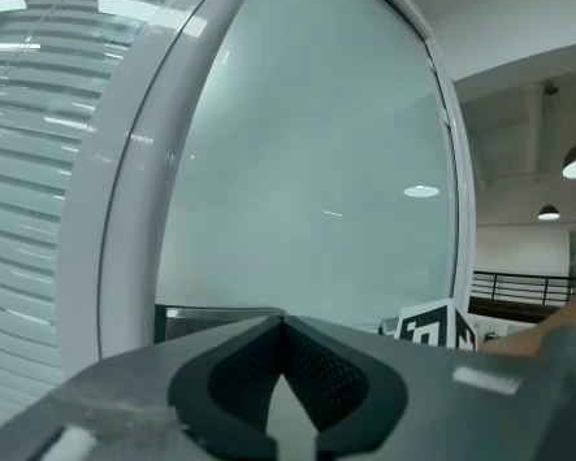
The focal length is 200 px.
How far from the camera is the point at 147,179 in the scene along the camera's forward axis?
0.361ft

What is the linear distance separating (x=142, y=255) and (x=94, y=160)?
7.0 centimetres

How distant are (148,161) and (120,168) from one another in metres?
0.020

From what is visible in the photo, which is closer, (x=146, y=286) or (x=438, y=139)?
(x=146, y=286)

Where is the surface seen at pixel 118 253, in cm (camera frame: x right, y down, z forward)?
(-10.4, 1.7, 9.7)

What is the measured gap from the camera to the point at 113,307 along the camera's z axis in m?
0.094

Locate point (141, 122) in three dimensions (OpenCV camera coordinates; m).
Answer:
(-0.101, -0.073, 0.102)

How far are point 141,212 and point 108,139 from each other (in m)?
0.053

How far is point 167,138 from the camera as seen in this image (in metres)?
0.119

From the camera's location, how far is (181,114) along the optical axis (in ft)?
0.418

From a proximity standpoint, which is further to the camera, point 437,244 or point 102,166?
point 437,244

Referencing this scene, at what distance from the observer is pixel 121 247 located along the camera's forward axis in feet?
0.322

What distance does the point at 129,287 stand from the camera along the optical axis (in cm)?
10.2

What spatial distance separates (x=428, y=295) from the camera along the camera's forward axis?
1.572 feet

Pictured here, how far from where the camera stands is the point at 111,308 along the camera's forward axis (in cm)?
9.3

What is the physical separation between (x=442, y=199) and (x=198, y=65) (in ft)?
2.213

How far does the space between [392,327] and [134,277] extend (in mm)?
235

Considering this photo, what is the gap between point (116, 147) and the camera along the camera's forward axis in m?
0.092

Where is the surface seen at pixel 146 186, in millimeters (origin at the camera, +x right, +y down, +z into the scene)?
(-94, -28, 110)

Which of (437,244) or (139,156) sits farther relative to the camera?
(437,244)

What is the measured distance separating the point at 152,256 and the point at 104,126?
0.097 m
